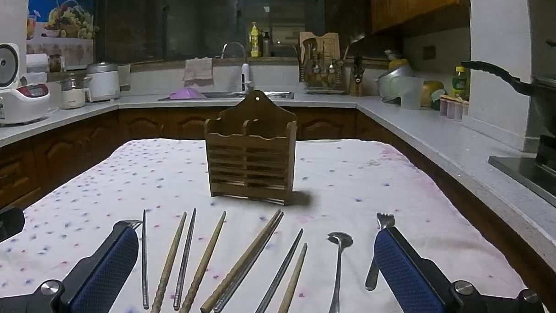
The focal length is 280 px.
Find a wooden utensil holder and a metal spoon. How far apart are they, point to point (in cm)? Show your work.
Wooden utensil holder: at (250, 142), depth ≈ 45.8 cm
Metal spoon: at (342, 239), depth ≈ 35.6 cm
Gap in the image plane ≈ 18.2 cm
Depth gap = 45.8 - 35.6 = 10.2 cm
Total distance = √(gap in the image plane² + depth gap²) = √(18.2² + 10.2²) = 20.9 cm
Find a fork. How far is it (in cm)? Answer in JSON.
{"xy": [386, 220], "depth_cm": 39.1}
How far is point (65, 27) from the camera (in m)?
1.777
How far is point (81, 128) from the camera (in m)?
1.302
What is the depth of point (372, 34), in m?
1.894
